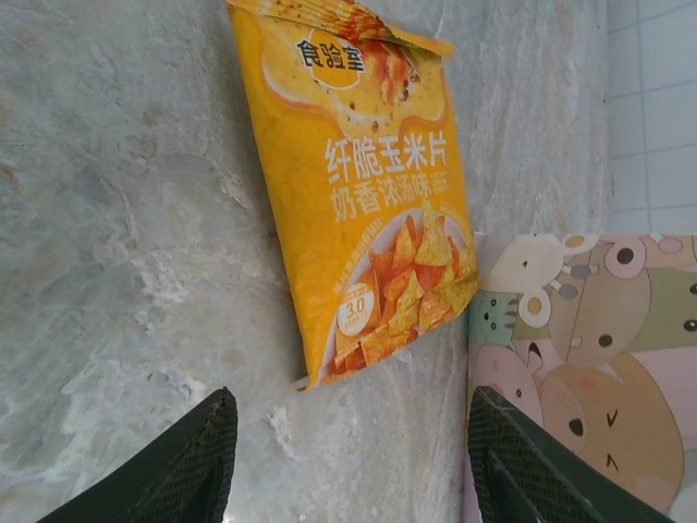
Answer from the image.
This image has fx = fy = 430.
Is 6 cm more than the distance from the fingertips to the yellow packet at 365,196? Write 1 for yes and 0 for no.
0
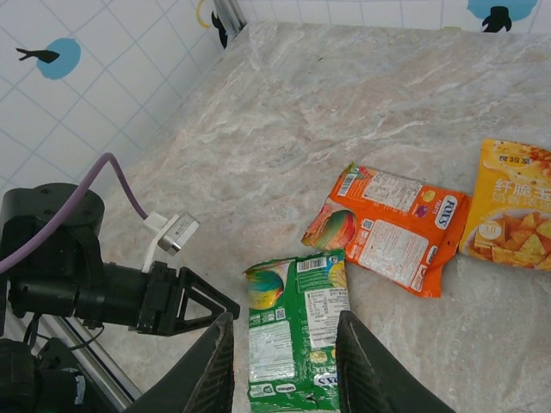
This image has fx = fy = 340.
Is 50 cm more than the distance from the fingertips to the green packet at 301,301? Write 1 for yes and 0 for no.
1
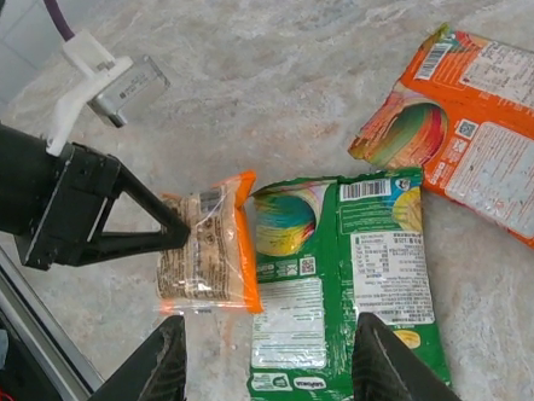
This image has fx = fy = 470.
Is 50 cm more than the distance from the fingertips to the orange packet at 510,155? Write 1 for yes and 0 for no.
1
